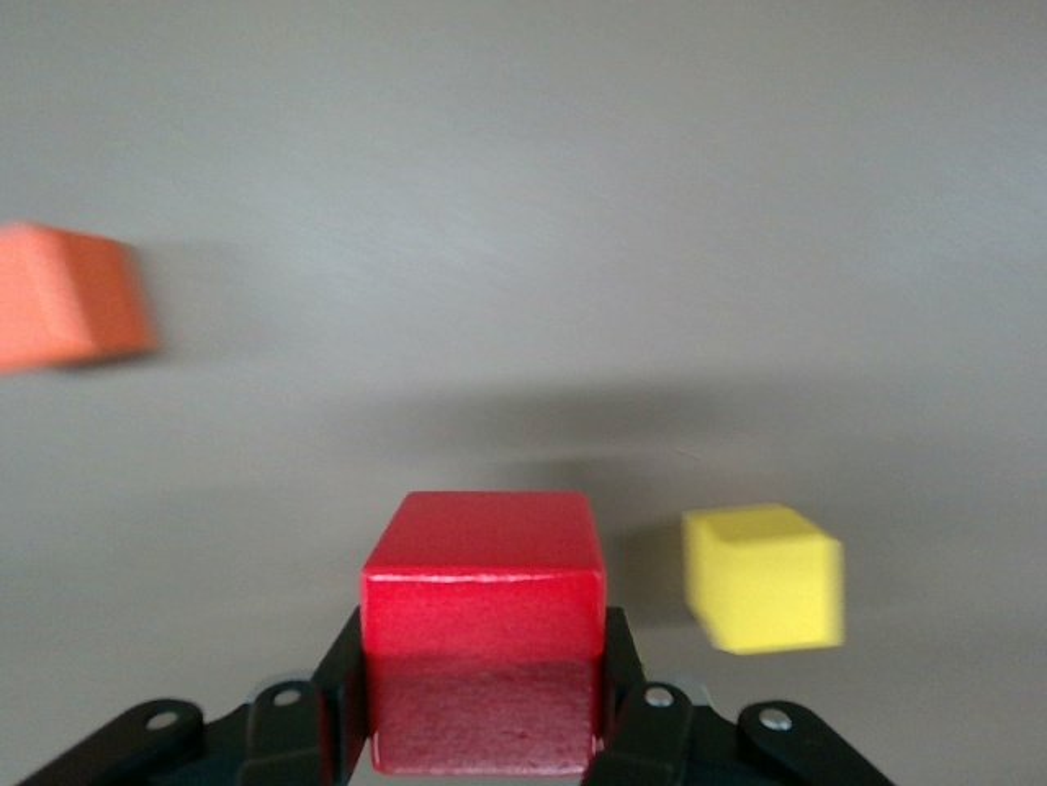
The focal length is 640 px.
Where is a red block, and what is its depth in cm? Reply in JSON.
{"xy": [481, 582], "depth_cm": 12.9}
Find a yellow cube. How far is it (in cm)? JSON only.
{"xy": [761, 569], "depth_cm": 25.6}
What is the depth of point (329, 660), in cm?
13.0
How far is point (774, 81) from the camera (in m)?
0.282
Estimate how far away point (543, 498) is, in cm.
17.3
